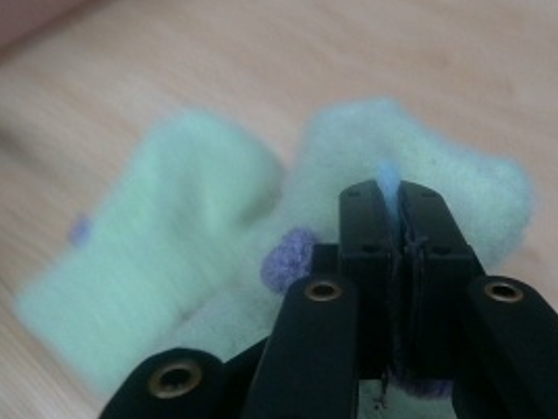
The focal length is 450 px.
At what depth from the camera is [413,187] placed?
10.0 centimetres

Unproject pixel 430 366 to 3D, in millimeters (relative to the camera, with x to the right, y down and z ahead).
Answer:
(26, 27, 76)

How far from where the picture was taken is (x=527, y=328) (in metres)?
0.059

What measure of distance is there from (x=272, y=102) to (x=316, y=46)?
0.171ft

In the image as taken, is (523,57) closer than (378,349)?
No

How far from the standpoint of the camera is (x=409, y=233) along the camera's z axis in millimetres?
83

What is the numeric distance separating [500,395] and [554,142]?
20.4 centimetres

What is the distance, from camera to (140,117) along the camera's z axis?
241mm

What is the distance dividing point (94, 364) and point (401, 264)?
0.119 m

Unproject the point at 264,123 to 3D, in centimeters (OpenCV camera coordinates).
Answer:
(-0.7, -4.4, 23.3)

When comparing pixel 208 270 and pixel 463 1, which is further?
pixel 463 1

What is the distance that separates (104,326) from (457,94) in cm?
20.2

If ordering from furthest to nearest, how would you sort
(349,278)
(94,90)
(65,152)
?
(94,90), (65,152), (349,278)

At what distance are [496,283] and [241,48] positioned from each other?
0.230 metres

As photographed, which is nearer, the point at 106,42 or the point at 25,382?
the point at 25,382

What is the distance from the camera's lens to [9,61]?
0.270m

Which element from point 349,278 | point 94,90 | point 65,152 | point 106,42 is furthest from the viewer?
point 106,42

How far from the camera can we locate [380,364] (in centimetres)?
7.8

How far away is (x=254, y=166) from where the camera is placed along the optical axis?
188 mm

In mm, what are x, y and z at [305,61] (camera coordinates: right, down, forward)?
(16, -85, 257)

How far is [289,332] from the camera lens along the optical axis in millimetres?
63

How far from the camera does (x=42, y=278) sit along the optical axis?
7.01 inches

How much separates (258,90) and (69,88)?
0.100 metres
